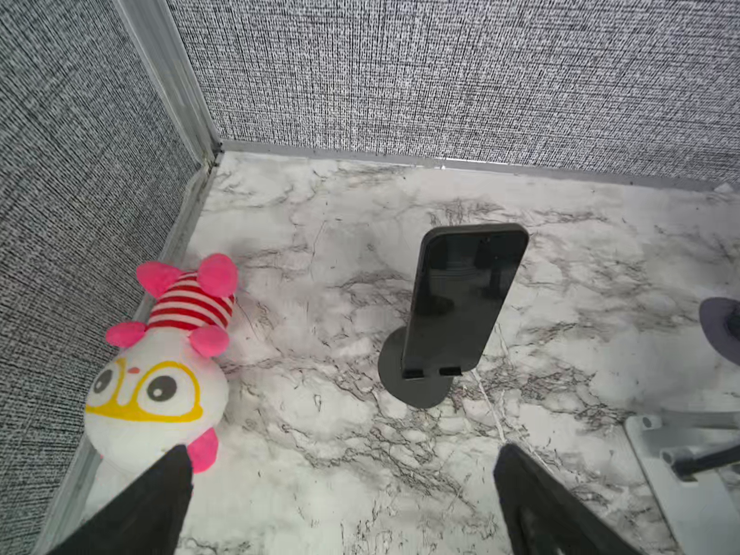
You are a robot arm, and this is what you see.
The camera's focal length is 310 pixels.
Question: Would pushing the glossy black phone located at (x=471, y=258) away from the pink-and-white plush toy send it rightward in this image?
Answer: Yes

Question: If the gripper and the glossy black phone were listed in the camera's left-to-right order, would the glossy black phone come last?
Answer: Yes

Question: If the gripper moved left, as seen from its wrist camera, would that carry it toward the pink-and-white plush toy?
Answer: Yes

Question: Using the usual image convention with the origin at the top-left corner, which has a smaller row index: the glossy black phone or the pink-and-white plush toy?
Answer: The glossy black phone

